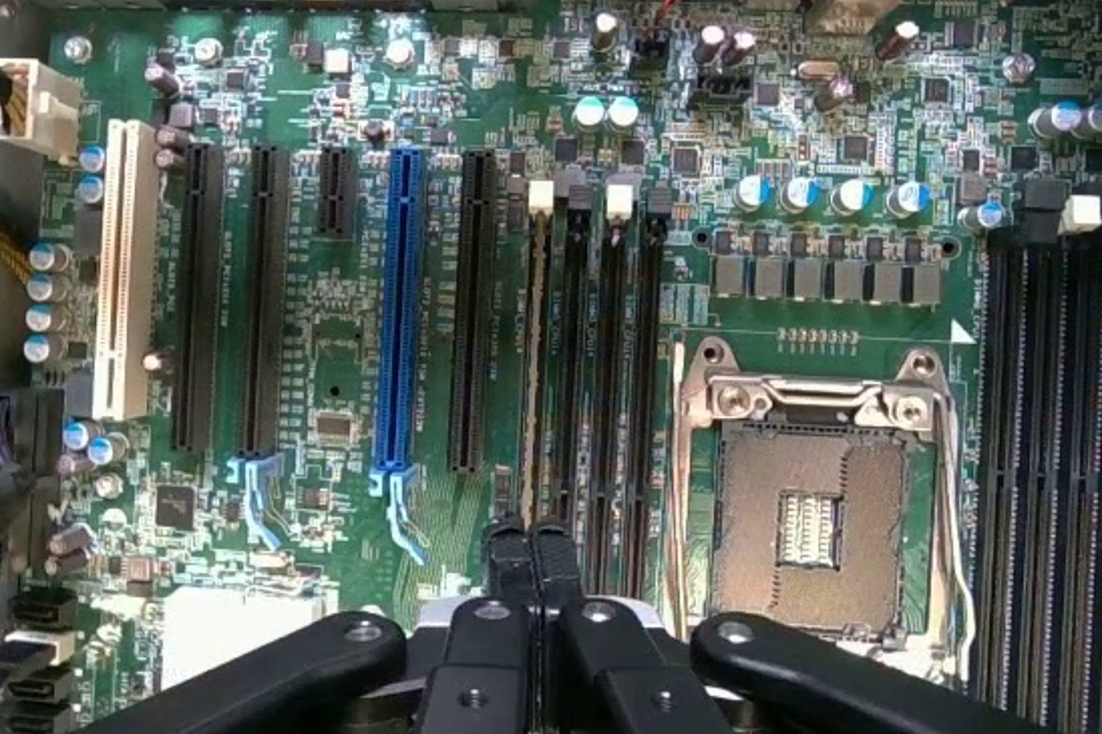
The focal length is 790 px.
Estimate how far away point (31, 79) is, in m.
0.217
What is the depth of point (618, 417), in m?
0.221
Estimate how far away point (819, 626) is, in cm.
21.4
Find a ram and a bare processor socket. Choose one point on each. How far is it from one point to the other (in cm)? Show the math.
Ram: at (535, 354), depth ≈ 22.3 cm
Bare processor socket: at (807, 527), depth ≈ 21.6 cm
Offset across the image ≈ 8.8 cm
Depth offset = 22.3 − 21.6 = 0.7 cm
Distance = √(offset across the image² + depth offset²) = √(8.8² + 0.7²) = 8.8 cm
